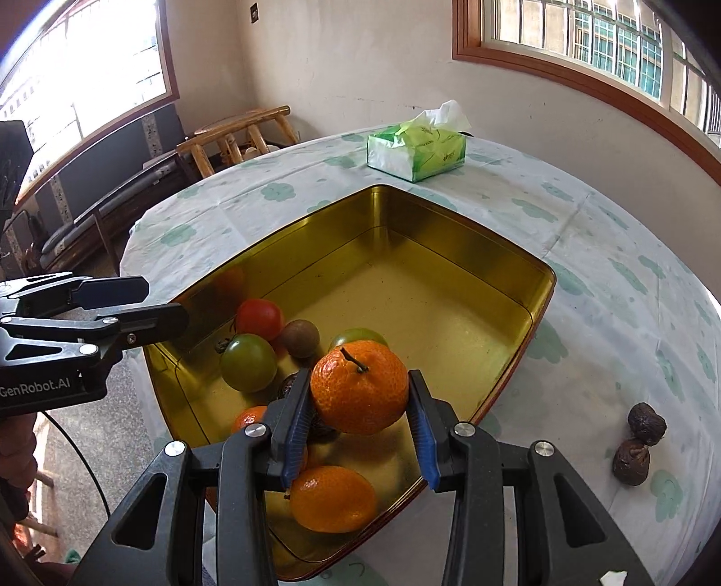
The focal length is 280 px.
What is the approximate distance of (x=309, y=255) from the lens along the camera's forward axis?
0.757 ft

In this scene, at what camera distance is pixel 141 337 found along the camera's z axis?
0.098 m

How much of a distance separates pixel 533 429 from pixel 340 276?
0.185m

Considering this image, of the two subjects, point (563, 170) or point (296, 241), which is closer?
point (296, 241)

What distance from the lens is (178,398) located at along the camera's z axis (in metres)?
0.143

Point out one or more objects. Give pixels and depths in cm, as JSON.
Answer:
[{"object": "green tissue pack", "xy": [417, 150], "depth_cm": 31.1}, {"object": "gold tin tray", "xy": [406, 253], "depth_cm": 24.3}, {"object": "red tomato", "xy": [260, 319], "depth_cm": 17.4}, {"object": "brown round fruit", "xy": [302, 338], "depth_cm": 16.9}]

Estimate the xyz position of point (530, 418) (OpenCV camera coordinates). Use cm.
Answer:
(11.0, 7.1, 14.2)

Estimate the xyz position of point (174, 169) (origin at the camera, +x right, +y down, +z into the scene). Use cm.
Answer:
(-127.2, -94.4, 143.0)

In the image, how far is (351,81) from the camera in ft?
3.579

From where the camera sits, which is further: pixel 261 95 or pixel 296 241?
pixel 261 95

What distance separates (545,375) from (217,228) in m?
0.363

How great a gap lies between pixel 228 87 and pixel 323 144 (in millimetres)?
2438

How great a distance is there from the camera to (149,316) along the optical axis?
10.4 cm

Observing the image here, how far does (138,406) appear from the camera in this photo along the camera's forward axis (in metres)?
0.157

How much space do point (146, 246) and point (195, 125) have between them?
2480 millimetres

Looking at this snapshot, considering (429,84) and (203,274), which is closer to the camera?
(203,274)

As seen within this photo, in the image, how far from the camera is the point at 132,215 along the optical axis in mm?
1352

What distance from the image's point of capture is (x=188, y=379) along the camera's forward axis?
6.69 inches
